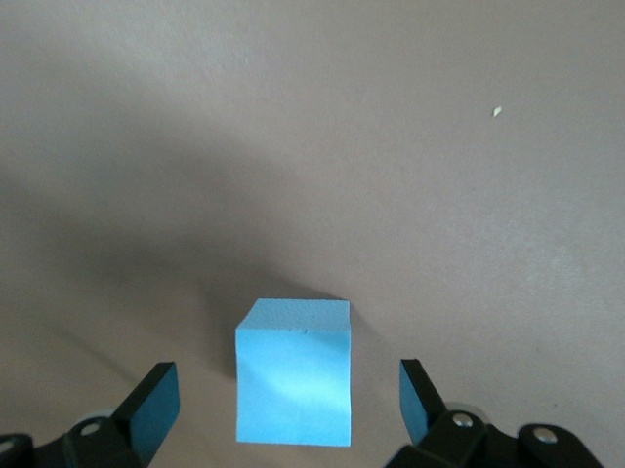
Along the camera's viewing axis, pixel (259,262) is 9.4 inches out.
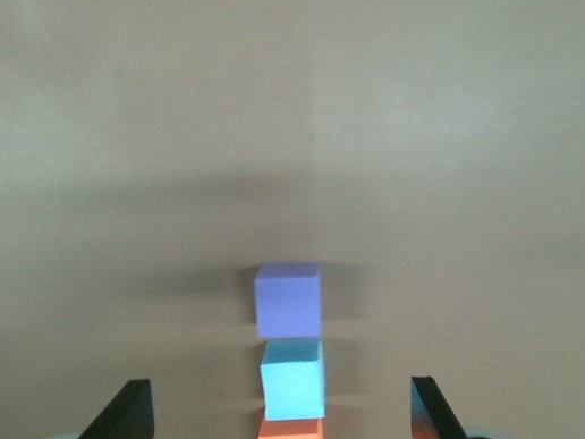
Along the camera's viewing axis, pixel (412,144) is 17.0 inches out.
